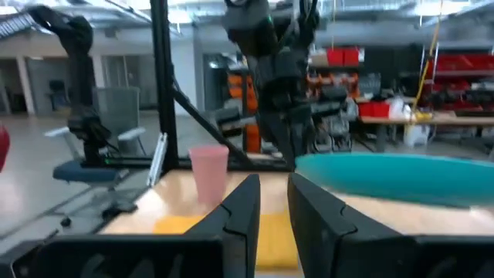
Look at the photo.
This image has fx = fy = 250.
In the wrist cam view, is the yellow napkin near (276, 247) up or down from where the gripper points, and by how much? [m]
Down 0.218m
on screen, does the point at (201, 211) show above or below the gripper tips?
Below
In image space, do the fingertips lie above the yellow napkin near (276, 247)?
Yes
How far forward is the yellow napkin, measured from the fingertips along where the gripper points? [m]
0.188m
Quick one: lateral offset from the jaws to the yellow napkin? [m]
Right 0.030m
